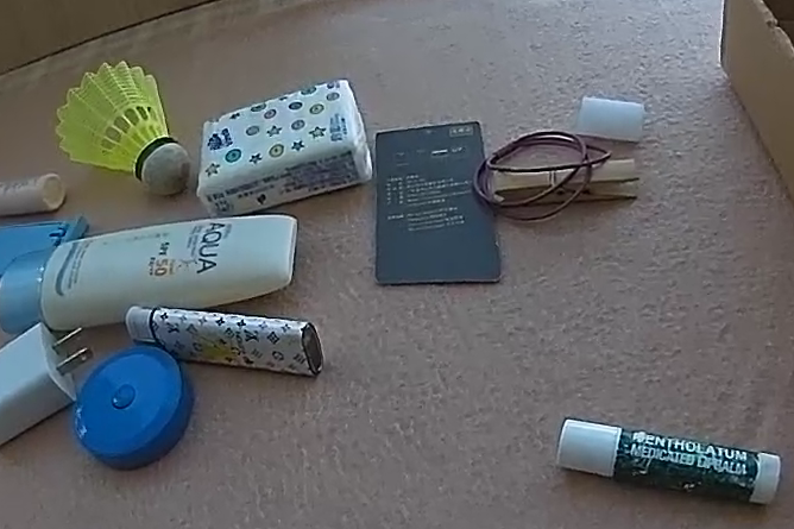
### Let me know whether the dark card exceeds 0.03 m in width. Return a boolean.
true

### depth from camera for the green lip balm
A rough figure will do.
0.21 m or so.

